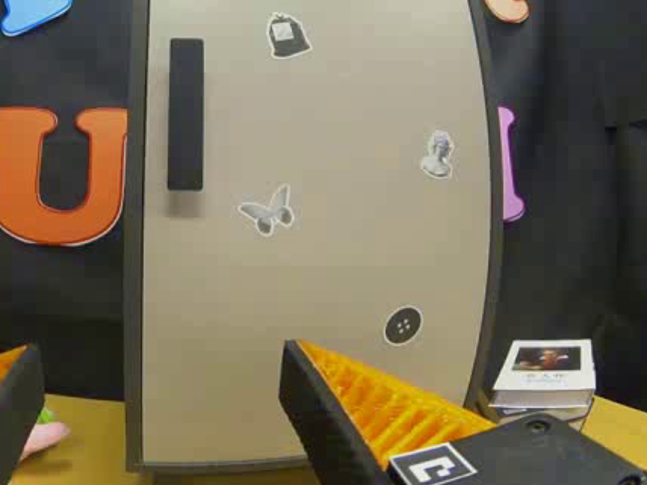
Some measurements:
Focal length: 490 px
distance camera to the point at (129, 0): 78 cm
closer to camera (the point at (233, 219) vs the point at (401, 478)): The point at (401, 478)
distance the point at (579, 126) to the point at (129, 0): 117 cm
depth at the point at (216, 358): 44 cm
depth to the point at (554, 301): 122 cm
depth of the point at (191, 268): 42 cm
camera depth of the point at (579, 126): 115 cm
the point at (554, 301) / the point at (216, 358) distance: 107 cm
